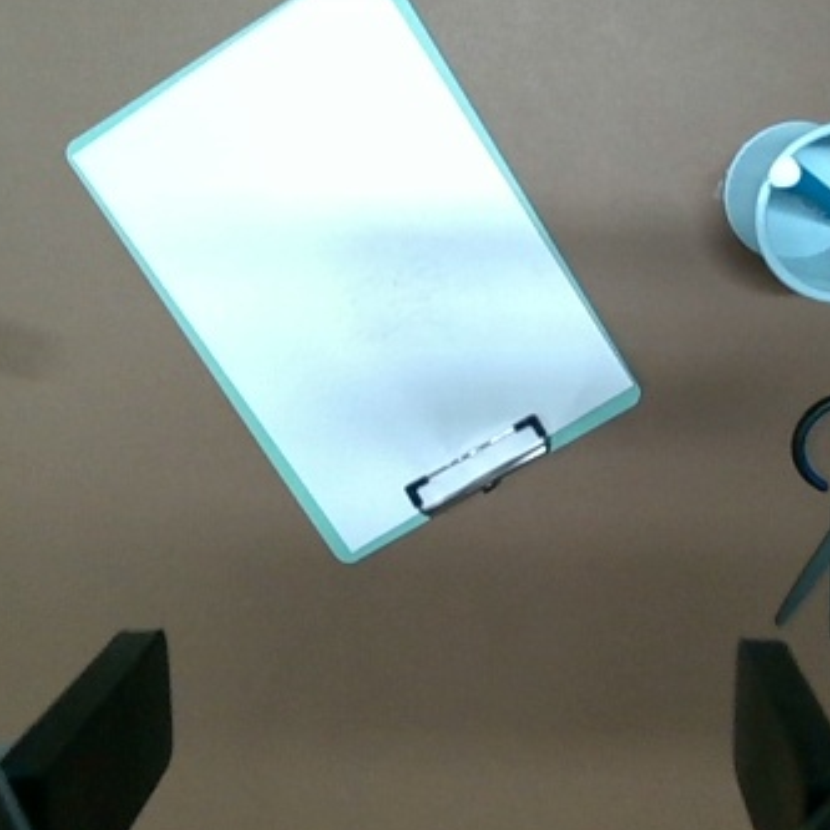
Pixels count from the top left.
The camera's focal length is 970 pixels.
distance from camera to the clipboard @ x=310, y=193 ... 58 centimetres
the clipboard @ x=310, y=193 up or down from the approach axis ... Up
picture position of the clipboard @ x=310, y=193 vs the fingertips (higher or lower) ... Higher
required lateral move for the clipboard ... Left
